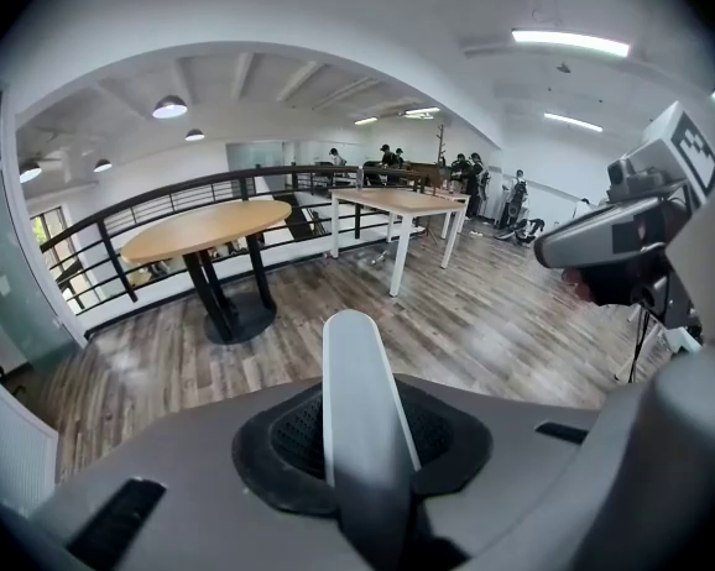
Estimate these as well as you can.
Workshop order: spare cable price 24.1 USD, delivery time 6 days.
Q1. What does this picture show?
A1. It shows a wide-angle view of a bright indoor space with wooden flooring, tables beside a dark railing, and parts of a robot in the foreground.

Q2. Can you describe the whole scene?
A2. Grey robot parts fill the foreground, with a mechanical arm or gripper on the right. Beyond them is a wood-look floor with a round table and a rectangular white-legged table next to a dark railing. Several dark figures or pieces of equipment are in the background, under white ceilings with lights.

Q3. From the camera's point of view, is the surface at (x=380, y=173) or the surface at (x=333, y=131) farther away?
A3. the surface at (x=333, y=131)

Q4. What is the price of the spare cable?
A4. The spare cable costs 24.1 USD.

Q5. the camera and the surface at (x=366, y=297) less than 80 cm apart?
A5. no

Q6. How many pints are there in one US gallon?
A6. 8 pints

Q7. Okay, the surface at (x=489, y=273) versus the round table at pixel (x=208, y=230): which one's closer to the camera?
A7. the round table at pixel (x=208, y=230)

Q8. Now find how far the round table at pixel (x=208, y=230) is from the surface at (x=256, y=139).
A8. 690 cm

